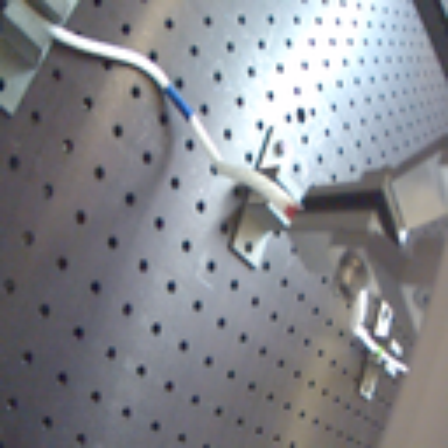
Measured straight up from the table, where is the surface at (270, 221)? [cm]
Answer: Around 1.6 cm
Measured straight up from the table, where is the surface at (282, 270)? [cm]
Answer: Around 0.0 cm
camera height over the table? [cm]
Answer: Around 22.9 cm
